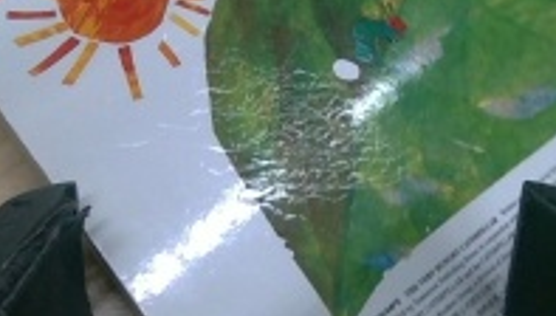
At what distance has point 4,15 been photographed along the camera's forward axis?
110mm

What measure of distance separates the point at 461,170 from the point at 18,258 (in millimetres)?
74

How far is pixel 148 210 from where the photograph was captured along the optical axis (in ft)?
0.306

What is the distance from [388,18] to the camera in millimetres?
127

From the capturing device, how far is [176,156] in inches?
3.86

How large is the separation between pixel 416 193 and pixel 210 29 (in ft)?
0.156

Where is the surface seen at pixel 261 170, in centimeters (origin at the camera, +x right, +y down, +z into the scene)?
(-0.3, 0.2, 10.0)

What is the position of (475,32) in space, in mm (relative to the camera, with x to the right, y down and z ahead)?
(40, -26, 131)

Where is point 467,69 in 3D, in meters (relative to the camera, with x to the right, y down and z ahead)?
(0.037, -0.017, 0.124)

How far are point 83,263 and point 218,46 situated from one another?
4.7 cm

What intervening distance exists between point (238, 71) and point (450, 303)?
52 mm

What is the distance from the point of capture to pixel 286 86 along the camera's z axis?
0.109m

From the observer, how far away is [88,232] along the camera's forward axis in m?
0.090

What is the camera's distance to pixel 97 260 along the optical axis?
0.311ft

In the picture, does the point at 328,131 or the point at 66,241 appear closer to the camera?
the point at 66,241

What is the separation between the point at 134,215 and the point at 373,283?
38 mm

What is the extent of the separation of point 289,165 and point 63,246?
3.9cm

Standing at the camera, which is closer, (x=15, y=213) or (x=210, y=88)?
(x=15, y=213)

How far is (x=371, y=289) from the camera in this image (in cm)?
9.5

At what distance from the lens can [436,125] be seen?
0.370 feet

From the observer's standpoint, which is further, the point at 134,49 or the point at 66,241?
the point at 134,49
